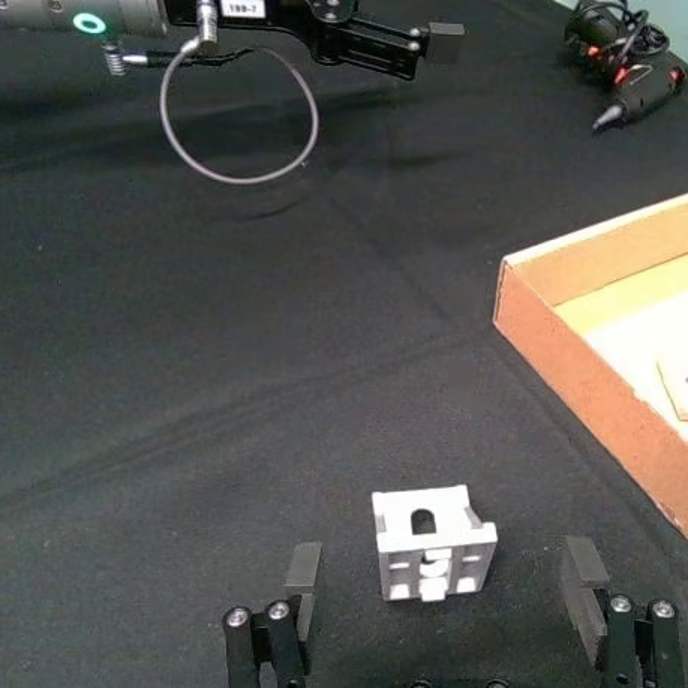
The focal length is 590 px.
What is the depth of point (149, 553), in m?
0.21
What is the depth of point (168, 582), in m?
0.20
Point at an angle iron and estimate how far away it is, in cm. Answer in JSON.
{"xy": [433, 543], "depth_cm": 17.0}
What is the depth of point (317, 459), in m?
0.24
